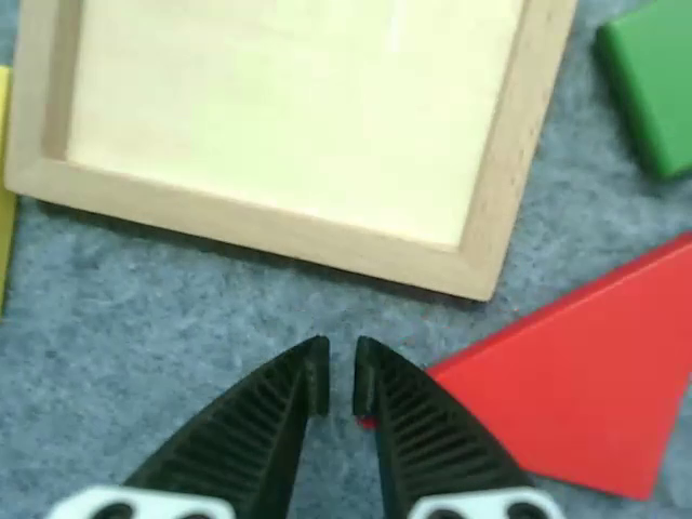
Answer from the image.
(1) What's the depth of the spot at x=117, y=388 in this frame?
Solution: around 0.138 meters
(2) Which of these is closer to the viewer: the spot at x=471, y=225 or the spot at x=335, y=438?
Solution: the spot at x=471, y=225
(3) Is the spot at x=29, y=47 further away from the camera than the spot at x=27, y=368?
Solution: no
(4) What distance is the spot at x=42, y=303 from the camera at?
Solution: around 0.136 meters
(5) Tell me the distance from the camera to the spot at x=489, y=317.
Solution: around 0.121 meters
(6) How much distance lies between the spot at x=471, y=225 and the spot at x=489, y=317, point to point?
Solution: around 0.026 meters
